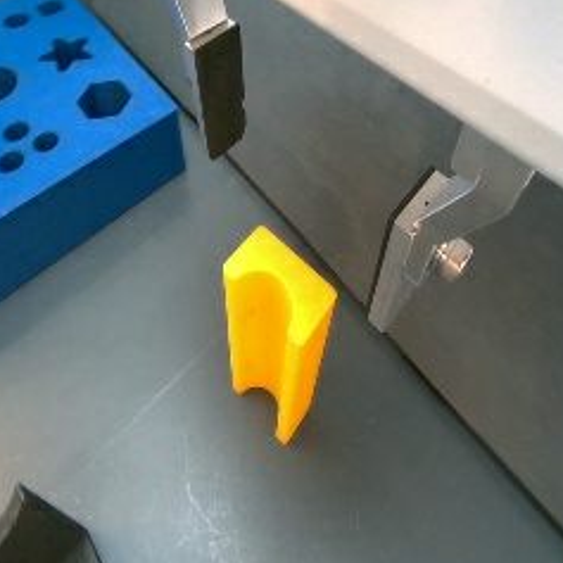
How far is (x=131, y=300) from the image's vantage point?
27.9 cm

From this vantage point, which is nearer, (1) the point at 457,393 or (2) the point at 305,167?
(1) the point at 457,393

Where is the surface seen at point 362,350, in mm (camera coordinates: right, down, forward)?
(59, 38, 273)

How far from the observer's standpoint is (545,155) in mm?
63

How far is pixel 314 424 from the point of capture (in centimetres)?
24.6

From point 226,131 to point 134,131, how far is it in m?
0.172

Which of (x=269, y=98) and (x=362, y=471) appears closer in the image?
(x=362, y=471)

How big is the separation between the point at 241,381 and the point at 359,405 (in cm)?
8.3

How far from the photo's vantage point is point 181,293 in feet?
0.936

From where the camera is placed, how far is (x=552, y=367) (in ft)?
0.722

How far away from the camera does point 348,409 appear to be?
25.2 centimetres

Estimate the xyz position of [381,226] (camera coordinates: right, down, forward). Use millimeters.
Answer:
(73, -30, 273)

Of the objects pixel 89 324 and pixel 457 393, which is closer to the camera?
pixel 457 393

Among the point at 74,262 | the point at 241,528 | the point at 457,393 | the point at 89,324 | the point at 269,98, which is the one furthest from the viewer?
the point at 269,98

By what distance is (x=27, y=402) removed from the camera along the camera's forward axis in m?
0.240

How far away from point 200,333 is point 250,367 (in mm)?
58

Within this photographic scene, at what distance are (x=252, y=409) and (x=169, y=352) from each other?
6.7 cm

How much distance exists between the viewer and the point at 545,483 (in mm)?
222

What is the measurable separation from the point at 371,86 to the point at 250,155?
0.114 m

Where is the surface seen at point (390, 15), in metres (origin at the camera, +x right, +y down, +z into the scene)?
(0.022, -0.040, 0.073)

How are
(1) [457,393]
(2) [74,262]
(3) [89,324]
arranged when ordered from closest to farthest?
(1) [457,393] → (3) [89,324] → (2) [74,262]

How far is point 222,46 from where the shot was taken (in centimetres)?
13.2

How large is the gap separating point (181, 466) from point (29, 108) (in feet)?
0.813
